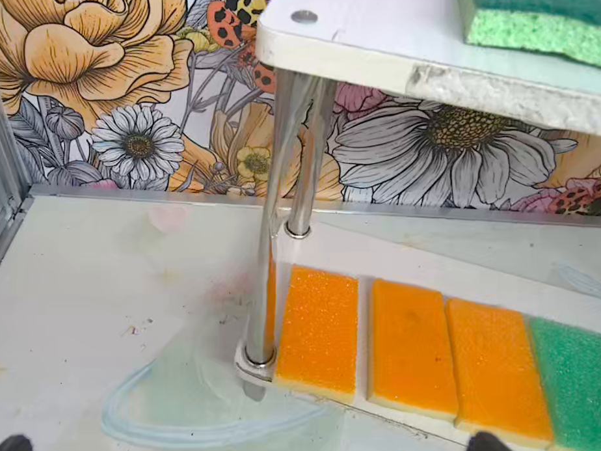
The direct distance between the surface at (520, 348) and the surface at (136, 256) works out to 0.43 m.
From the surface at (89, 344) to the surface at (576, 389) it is 0.46 m.
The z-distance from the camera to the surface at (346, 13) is 0.21 m.
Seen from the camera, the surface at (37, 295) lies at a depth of 0.48 m.
